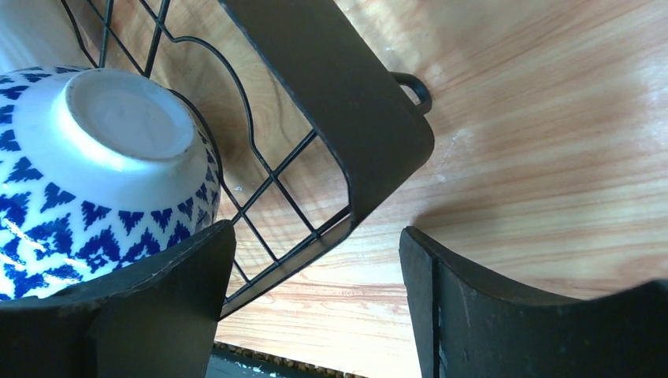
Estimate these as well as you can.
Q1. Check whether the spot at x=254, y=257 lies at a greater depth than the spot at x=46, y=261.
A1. yes

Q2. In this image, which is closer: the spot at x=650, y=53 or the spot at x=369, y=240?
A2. the spot at x=650, y=53

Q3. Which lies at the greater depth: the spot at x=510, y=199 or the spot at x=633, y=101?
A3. the spot at x=510, y=199

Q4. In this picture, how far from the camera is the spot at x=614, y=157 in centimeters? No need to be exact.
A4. 10 cm

